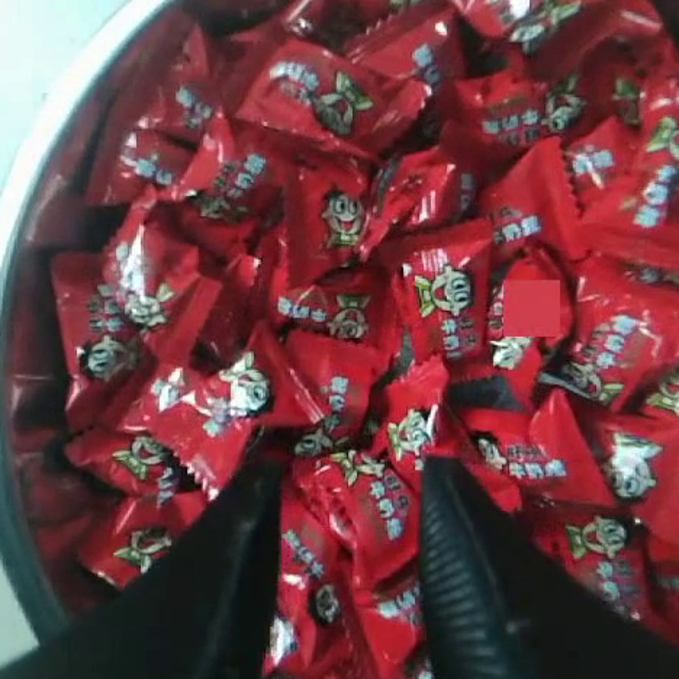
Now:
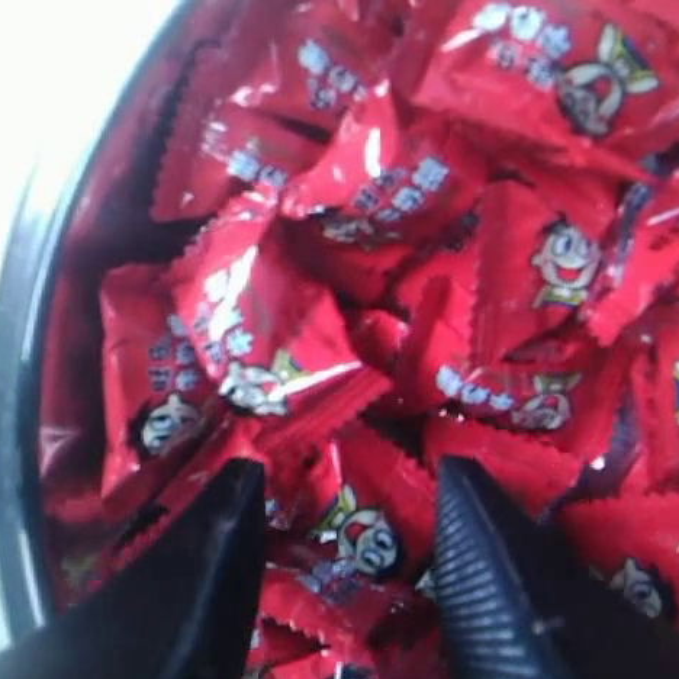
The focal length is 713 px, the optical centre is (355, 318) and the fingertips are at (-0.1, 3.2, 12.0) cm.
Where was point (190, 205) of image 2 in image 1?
[113, 195]
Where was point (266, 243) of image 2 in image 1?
[151, 216]
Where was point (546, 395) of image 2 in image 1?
[347, 310]
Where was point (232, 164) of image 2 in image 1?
[138, 167]
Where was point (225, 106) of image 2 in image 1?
[133, 129]
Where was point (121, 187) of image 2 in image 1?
[66, 184]
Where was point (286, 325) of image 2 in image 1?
[166, 268]
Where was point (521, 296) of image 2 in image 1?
[319, 241]
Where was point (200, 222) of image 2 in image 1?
[119, 209]
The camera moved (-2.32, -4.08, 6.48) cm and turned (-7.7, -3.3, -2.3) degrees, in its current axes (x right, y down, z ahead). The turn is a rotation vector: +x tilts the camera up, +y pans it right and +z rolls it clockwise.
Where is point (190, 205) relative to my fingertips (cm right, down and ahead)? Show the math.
In image 1: (113, 195)
Lens distortion: small
With the camera's turn undone = (113, 195) rotated by (7.7, 3.3, 2.3) degrees = (158, 87)
Disparity in y = 87 - 205 = -118 px
Pixels from centre = 87 - 318 = -231 px
Depth = (focal length * move down - pixels from centre * move ahead) / disparity = (713 * (-4.08) - (-231) * 6.48) / (-118) = (-2909.04 - (-1496.88)) / (-118) = -1412.16 / (-118) = 12.0 cm
Right of the camera = (x - centre x) * depth / focal length = (190 - 355) * 12.0 / 713 = -2.8 cm
Down from the camera = (y - centre y) * depth / focal length = (205 - 318) * 12.0 / 713 = -1.9 cm
From the fingertips = (right, down, depth) - fingertips = (-2.8, -1.9, 12.0) - (-0.1, 3.2, 12.0) = (-2.7, -5.1, 0.0) cm
Is that point where the fingertips would close? no
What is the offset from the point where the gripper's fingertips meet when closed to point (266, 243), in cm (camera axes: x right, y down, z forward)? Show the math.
In image 1: (151, 216)
Lens distortion: small
With the camera's turn undone = (151, 216) rotated by (7.7, 3.3, 2.3) degrees = (196, 110)
Disparity in y = 110 - 243 = -133 px
Pixels from centre = 110 - 318 = -208 px
Depth = (focal length * move down - pixels from centre * move ahead) / disparity = (713 * (-4.08) - (-208) * 6.48) / (-133) = (-2909.04 - (-1347.84)) / (-133) = -1561.2 / (-133) = 11.7 cm
Right of the camera = (x - centre x) * depth / focal length = (266 - 355) * 11.7 / 713 = -1.5 cm
Down from the camera = (y - centre y) * depth / focal length = (243 - 318) * 11.7 / 713 = -1.2 cm
From the fingertips = (right, down, depth) - fingertips = (-1.5, -1.2, 11.7) - (-0.1, 3.2, 12.0) = (-1.4, -4.4, -0.3) cm
Is that point where the fingertips would close? no
